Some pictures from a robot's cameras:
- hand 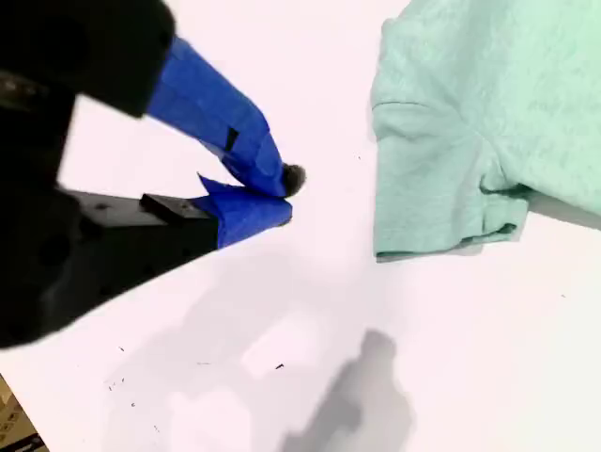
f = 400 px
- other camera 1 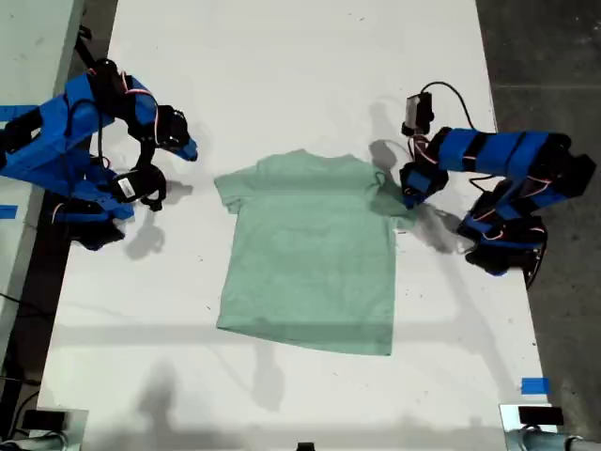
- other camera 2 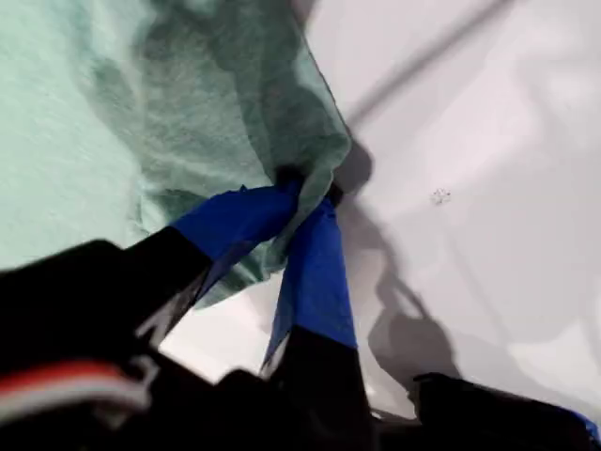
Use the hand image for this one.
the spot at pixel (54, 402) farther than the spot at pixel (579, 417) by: 16.3 cm
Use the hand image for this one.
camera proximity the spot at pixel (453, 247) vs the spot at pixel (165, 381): the spot at pixel (453, 247)
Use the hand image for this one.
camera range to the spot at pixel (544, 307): 14.8 cm
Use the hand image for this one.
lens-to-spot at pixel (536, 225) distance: 15.7 cm
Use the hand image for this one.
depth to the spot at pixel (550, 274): 15.0 cm
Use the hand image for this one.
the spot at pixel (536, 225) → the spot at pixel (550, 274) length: 2.1 cm
